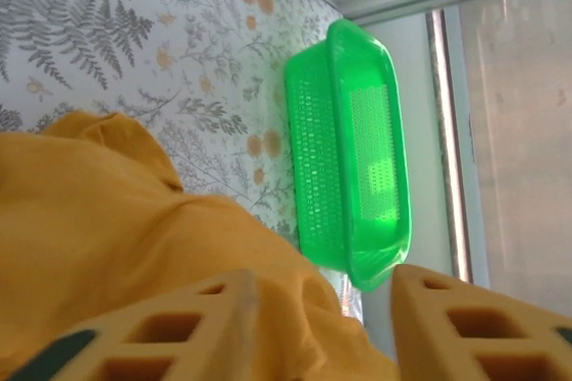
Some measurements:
What is the length of the green basket at its widest or tallest, whichever is longer, in centimetres? Just the number.
35.0
